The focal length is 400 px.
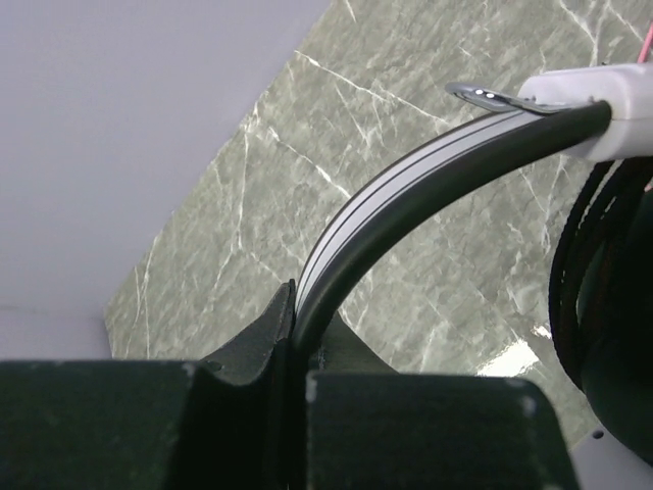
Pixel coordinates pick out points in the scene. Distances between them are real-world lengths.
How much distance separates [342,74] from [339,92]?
0.076 feet

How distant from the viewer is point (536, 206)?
0.304m

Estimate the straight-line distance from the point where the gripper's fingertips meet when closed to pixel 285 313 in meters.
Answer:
0.039

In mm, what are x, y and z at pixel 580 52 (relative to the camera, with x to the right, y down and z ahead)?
(199, -152, 308)

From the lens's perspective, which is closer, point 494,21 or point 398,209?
point 398,209

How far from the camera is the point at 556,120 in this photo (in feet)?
0.257

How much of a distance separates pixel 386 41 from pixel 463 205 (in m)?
0.215

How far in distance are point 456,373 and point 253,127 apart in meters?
0.398

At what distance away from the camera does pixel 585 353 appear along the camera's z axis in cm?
13.7

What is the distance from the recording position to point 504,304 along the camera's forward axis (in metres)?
0.303

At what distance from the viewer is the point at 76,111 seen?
45.7 centimetres

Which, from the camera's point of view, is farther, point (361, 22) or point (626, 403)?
point (361, 22)

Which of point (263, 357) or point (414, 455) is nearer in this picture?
point (414, 455)

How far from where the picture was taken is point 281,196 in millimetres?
479

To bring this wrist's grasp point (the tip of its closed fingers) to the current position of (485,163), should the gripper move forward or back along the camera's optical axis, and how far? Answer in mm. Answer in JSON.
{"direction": "back", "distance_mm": 70}

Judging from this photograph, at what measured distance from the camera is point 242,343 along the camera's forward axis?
8.9cm

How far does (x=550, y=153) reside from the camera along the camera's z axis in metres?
0.080

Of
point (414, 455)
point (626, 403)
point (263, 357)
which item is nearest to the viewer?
point (414, 455)

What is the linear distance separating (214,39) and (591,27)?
0.383 meters

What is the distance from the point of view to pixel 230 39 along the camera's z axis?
0.480 m

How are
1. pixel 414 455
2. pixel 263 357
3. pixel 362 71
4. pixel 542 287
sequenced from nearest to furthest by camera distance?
pixel 414 455, pixel 263 357, pixel 542 287, pixel 362 71

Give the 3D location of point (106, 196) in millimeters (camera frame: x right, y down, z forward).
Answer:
(-304, -71, 552)

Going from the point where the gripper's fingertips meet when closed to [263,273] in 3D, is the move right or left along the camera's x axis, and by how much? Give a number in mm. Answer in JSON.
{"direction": "left", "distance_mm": 66}

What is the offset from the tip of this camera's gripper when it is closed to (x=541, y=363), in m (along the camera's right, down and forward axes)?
(0.159, 0.065, 0.131)

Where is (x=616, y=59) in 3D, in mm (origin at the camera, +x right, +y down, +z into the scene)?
(215, -138, 291)

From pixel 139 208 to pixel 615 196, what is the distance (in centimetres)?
59.8

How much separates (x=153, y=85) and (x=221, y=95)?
0.281ft
